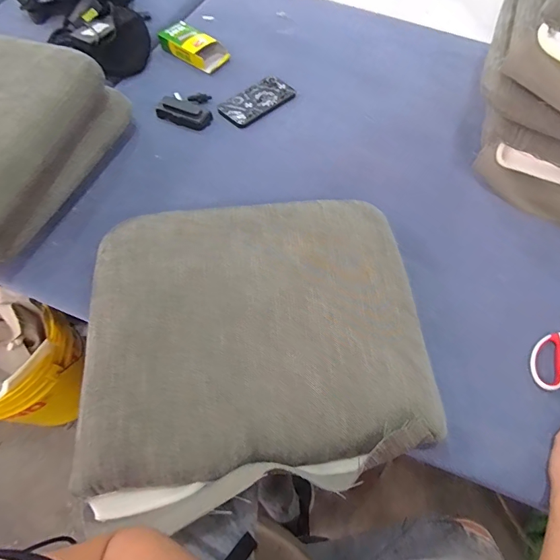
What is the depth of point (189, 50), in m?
0.790
